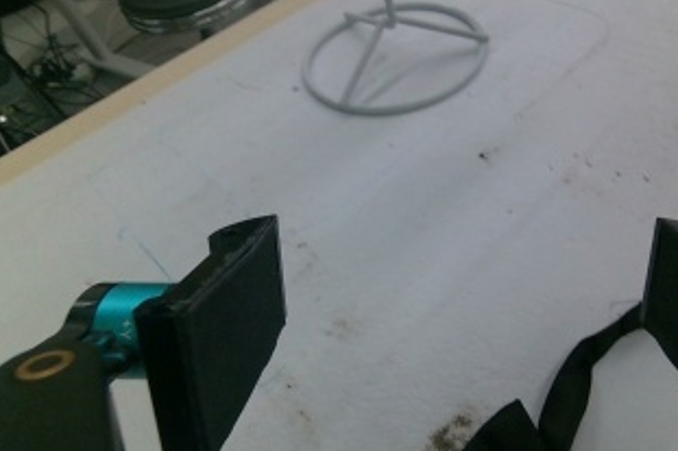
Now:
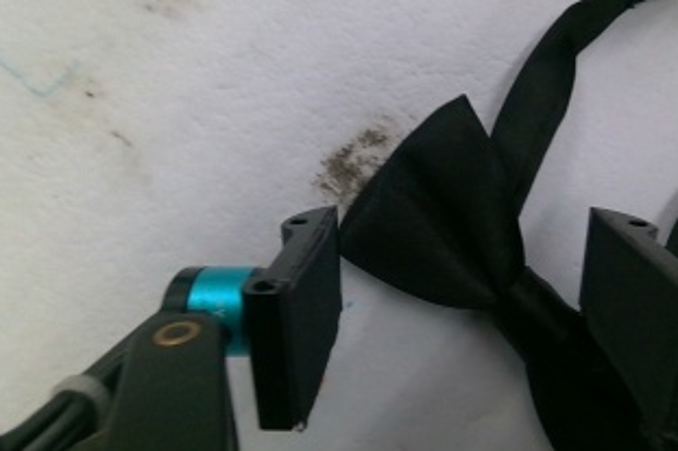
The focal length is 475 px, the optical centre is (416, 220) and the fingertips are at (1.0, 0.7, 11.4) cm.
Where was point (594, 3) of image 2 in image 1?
[596, 338]
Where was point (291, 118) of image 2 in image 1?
[409, 406]
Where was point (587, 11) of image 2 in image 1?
[593, 343]
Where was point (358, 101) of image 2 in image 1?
[452, 395]
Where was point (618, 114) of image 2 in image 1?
[625, 408]
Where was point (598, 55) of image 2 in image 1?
[606, 367]
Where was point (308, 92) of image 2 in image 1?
[421, 389]
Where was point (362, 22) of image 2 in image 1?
[454, 344]
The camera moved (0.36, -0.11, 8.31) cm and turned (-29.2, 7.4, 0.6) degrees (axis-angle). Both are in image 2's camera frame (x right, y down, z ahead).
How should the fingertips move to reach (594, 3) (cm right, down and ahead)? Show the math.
Same point in image 1: (596, 338)
Lens distortion: small
With the camera's turn undone = (596, 338) rotated by (29.2, -7.4, -0.6) degrees = (529, 89)
Disparity in y = 89 − 3 = 86 px
Pixels from centre = 89 − 220 = -131 px
Depth = (focal length × move down − pixels from centre × move ahead) / disparity = (475 × (-0.11) − (-131) × 8.31) / 86 = (-52.25 − (-1088.61)) / 86 = 1036.36 / 86 = 12.1 cm
Right of the camera = (x − centre x) × depth / focal length = (594 − 416) × 12.1 / 475 = 4.5 cm
Down from the camera = (y − centre y) × depth / focal length = (3 − 220) × 12.1 / 475 = -5.5 cm
Offset = (right, down, depth) − fingertips = (4.5, -5.5, 12.1) − (1.0, 0.7, 11.4) = (3.5, -6.2, 0.7) cm
Is that point where the fingertips would close? no
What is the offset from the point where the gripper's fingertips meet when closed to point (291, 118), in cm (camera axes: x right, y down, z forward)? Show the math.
Same point in image 1: (409, 406)
Lens distortion: small
With the camera's turn undone = (409, 406) rotated by (29.2, -7.4, -0.6) degrees = (349, 155)
Disparity in x = 349 − 291 = 58 px
Pixels from centre = 349 − 416 = -67 px
Depth = (focal length × move right − pixels from centre × move ahead) / disparity = (475 × 0.36 − (-67) × 8.31) / 58 = (171 − (-556.77)) / 58 = 727.77 / 58 = 12.5 cm
Right of the camera = (x − centre x) × depth / focal length = (291 − 416) × 12.5 / 475 = -3.3 cm
Down from the camera = (y − centre y) × depth / focal length = (118 − 220) × 12.5 / 475 = -2.7 cm
Offset = (right, down, depth) − fingertips = (-3.3, -2.7, 12.5) − (1.0, 0.7, 11.4) = (-4.3, -3.4, 1.1) cm
Is that point where the fingertips would close? no
